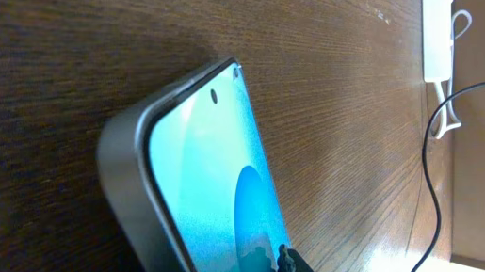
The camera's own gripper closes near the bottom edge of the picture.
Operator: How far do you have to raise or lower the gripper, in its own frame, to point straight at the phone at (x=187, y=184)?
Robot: up: 4.1 cm
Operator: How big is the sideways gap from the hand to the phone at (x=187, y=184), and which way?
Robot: left: 1.1 cm
